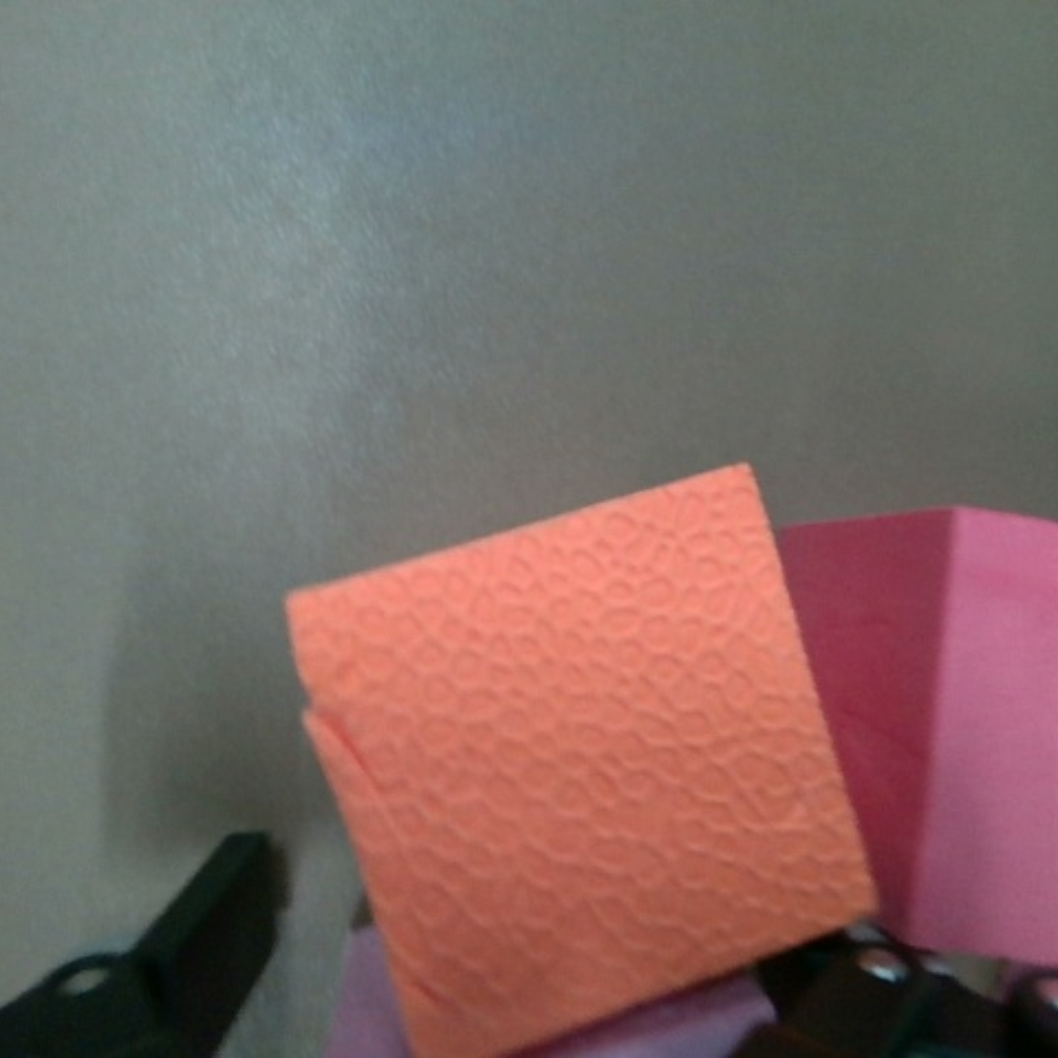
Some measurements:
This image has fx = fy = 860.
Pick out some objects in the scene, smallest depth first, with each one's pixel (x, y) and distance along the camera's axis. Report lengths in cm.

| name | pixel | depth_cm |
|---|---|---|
| orange foam block | [583, 768] | 9.9 |
| purple foam block | [366, 1023] | 13.0 |

